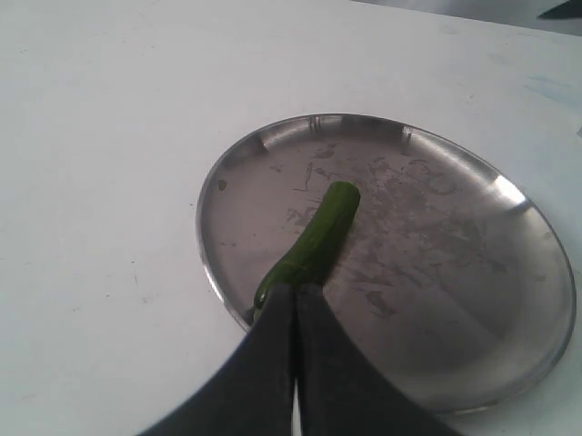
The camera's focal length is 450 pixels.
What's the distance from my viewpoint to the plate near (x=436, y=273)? That's 29.7 cm.
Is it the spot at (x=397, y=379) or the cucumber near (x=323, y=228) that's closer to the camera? the spot at (x=397, y=379)
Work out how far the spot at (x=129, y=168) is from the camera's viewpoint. About 32.8 cm from the camera.
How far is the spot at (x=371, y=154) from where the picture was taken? Somewhere near 38.2 cm.
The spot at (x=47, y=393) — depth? The spot at (x=47, y=393) sits about 20.8 cm away.
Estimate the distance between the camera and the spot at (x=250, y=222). Its depth is about 30.4 cm.
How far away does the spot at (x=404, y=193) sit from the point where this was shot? It's about 35.2 cm away.
